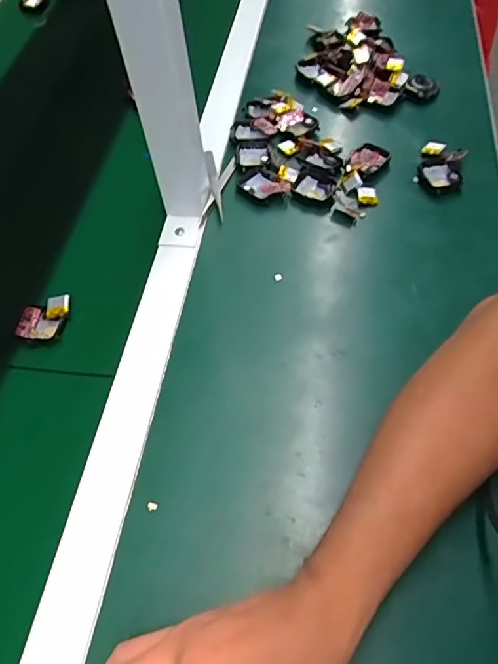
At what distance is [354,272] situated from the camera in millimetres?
465

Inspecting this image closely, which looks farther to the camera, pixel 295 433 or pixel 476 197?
pixel 476 197

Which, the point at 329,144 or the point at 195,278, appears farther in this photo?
the point at 329,144

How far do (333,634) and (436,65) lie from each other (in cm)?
74.8

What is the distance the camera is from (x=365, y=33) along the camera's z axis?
2.148 feet

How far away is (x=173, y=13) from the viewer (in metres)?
0.377

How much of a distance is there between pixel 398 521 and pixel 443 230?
11.98 inches

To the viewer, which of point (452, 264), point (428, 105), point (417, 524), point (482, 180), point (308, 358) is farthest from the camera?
point (428, 105)

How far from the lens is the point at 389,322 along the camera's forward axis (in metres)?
0.435

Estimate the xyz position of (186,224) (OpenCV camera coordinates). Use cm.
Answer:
(-6.3, -10.8, 51.1)

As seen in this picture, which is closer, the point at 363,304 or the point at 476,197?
the point at 363,304

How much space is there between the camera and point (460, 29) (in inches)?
26.21

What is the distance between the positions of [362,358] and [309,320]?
0.057m

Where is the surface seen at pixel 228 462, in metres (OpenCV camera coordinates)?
(-0.015, 0.098, 0.377)

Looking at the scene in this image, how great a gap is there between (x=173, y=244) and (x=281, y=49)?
35.4cm

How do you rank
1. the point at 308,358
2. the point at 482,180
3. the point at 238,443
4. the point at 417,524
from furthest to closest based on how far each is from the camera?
1. the point at 482,180
2. the point at 308,358
3. the point at 238,443
4. the point at 417,524

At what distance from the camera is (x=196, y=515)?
14.14 inches

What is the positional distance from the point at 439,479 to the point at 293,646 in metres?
0.127

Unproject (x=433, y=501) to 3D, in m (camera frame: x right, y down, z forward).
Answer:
(0.110, 0.101, 0.299)

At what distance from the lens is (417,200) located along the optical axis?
51.4 centimetres

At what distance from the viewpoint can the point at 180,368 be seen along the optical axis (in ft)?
1.387

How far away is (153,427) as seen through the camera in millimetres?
396

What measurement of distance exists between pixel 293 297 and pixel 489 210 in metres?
0.227
